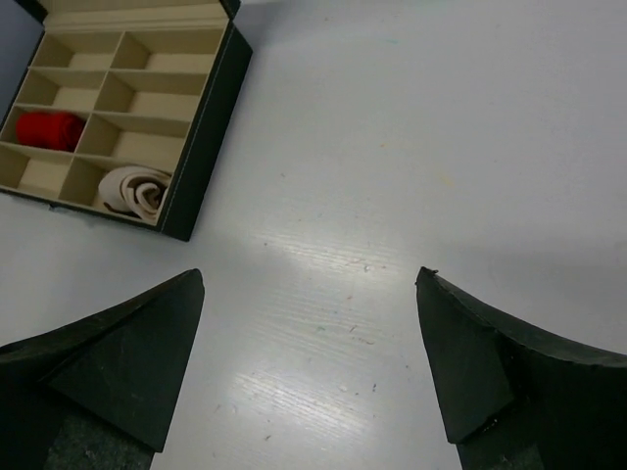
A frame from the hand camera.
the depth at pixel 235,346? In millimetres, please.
377
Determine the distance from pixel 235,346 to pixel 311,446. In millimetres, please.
115
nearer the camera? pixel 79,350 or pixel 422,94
pixel 79,350
